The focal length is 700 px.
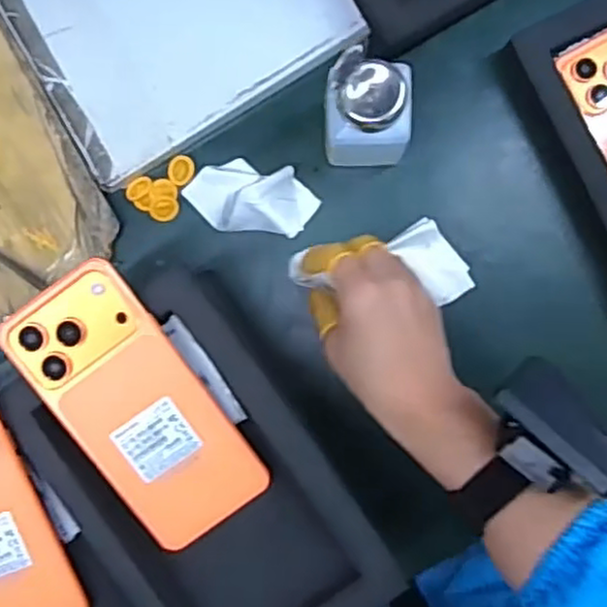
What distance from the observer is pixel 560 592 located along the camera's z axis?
0.350 metres

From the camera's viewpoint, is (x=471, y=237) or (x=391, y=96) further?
(x=471, y=237)

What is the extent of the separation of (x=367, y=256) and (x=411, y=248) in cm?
7.4

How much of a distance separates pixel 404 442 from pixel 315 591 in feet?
0.331

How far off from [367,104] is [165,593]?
317 millimetres

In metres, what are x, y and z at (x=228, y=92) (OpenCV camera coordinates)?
(-0.056, -0.156, 0.513)

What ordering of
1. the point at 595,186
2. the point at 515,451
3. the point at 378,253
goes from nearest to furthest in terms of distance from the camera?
the point at 515,451 → the point at 378,253 → the point at 595,186

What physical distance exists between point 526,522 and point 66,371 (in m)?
0.260

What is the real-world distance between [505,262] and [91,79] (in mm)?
344

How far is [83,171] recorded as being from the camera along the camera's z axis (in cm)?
51.8

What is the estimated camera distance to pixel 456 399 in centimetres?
41.5

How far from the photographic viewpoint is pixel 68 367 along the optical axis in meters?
0.389

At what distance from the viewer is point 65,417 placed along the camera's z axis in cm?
39.3

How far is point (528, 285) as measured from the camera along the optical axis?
1.799 feet

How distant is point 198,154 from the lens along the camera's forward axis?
529 millimetres

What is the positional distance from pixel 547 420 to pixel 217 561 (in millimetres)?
205

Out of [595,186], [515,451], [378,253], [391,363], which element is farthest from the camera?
[595,186]

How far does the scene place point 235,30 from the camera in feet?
1.686

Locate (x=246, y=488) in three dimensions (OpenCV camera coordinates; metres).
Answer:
(-0.033, 0.107, 0.414)

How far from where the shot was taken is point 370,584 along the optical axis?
404 millimetres

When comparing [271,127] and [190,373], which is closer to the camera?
[190,373]

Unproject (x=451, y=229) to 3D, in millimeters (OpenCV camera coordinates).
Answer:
(112, -57, 544)

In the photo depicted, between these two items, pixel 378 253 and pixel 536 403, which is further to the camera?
pixel 378 253
